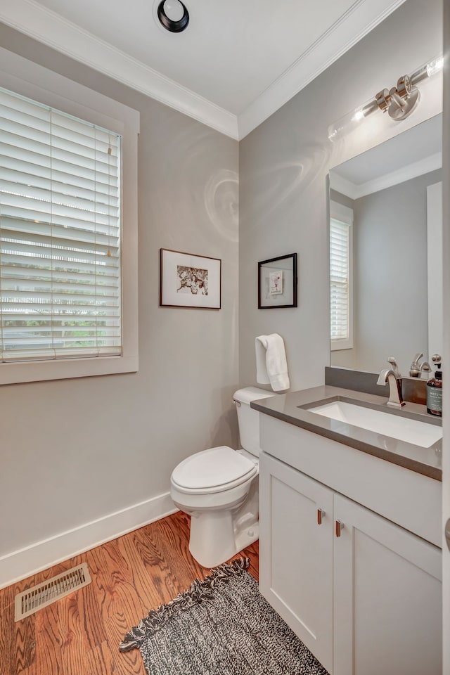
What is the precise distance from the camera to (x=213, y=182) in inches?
81.7

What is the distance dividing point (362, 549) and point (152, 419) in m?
1.30

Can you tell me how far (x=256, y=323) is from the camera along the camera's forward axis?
2.08m

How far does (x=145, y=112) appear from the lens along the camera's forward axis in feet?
5.83

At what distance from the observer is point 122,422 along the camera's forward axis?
175 cm

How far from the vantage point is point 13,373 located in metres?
1.41

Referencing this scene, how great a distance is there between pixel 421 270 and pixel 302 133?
107 cm

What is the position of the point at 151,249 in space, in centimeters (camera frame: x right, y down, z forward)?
(-44, -53, 182)

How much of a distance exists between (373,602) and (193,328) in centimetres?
155

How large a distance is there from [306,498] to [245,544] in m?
0.83

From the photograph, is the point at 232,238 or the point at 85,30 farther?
the point at 232,238

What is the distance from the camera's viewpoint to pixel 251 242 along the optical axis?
210 cm

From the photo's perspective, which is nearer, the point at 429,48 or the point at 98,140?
the point at 429,48

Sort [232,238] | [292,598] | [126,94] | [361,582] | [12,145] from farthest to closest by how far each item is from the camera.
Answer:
[232,238]
[126,94]
[12,145]
[292,598]
[361,582]

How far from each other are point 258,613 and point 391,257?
5.37 ft

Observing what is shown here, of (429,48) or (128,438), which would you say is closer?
(429,48)

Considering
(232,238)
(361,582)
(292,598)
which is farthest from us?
(232,238)

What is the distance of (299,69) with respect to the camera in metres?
1.68

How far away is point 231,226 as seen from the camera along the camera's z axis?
219 centimetres

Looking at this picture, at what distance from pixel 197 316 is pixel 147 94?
1.34 metres

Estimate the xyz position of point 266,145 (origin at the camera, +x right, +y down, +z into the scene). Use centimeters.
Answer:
(27, -125, 196)

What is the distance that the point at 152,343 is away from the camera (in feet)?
6.06

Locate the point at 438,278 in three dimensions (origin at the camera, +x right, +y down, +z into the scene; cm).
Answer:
(83, -23, 117)
